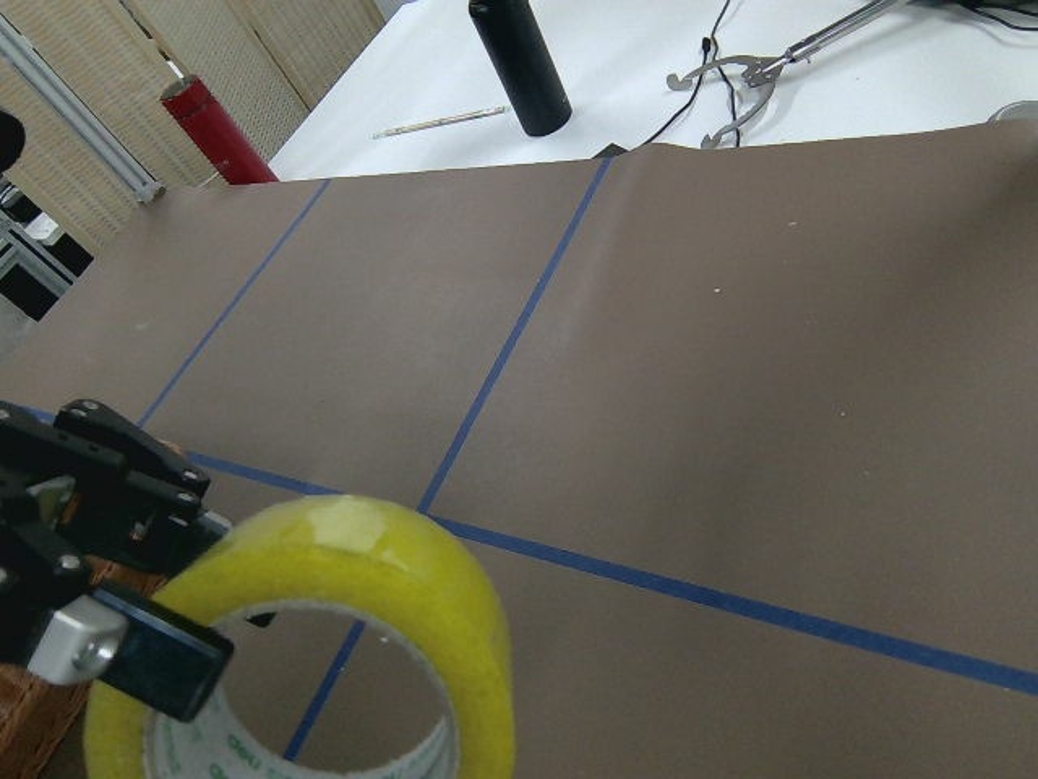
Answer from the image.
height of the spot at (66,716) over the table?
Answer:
It's 0.02 metres up.
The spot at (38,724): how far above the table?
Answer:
It's 0.04 metres up.
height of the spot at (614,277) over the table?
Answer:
It's 0.00 metres up.
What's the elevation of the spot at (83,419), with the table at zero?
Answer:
It's 0.29 metres up.
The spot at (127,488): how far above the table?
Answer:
Its height is 0.28 metres.
